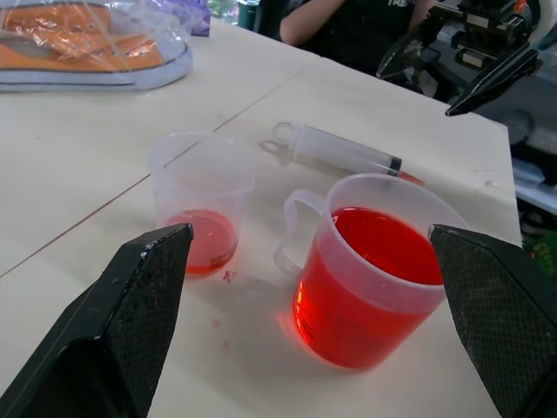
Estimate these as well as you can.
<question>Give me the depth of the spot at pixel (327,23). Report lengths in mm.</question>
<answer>989 mm</answer>
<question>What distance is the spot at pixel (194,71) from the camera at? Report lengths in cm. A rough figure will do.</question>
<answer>54 cm</answer>
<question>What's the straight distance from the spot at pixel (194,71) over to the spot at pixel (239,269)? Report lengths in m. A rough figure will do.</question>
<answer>0.38 m</answer>
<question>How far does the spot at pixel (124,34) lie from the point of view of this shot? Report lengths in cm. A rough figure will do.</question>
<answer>43 cm</answer>
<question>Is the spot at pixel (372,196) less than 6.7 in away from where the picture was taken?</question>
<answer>Nope</answer>
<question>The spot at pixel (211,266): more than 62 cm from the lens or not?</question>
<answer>Nope</answer>
